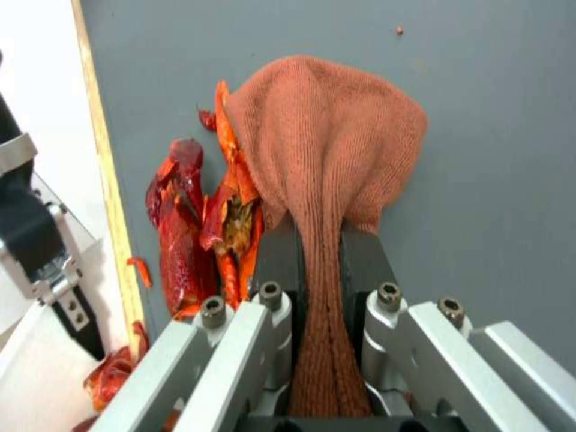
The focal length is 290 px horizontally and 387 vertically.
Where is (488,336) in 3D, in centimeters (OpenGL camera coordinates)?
(4.9, -2.2, -7.3)

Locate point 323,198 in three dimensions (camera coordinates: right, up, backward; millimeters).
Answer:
(14, 6, -121)

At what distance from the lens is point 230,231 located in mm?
139

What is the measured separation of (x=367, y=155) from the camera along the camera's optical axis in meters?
0.137

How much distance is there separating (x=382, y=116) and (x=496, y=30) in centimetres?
16.7

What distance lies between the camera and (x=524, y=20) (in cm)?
24.2

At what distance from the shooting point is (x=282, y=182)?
132 millimetres

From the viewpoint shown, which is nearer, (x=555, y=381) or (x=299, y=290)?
(x=555, y=381)

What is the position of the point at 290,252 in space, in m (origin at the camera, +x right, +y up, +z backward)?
(0.000, -0.009, -0.105)

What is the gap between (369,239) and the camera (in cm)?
11.1

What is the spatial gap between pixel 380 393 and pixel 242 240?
0.076m

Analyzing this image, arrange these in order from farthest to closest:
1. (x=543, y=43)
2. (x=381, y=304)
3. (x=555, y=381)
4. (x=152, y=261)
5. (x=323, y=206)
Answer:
(x=543, y=43) → (x=152, y=261) → (x=323, y=206) → (x=381, y=304) → (x=555, y=381)

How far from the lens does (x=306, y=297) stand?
10.3 centimetres

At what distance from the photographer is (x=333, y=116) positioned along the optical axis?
149mm

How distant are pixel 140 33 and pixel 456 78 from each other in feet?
0.868

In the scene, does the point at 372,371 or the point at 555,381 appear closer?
the point at 555,381

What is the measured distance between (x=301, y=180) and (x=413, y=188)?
84 mm

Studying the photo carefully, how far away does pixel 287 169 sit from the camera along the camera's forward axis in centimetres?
12.8

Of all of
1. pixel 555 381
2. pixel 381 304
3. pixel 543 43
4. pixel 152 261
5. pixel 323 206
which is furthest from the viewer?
pixel 543 43

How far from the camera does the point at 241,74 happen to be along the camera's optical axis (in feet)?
0.748

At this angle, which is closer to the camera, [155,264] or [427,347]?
[427,347]

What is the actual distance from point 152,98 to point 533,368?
9.47 inches

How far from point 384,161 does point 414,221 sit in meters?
0.036
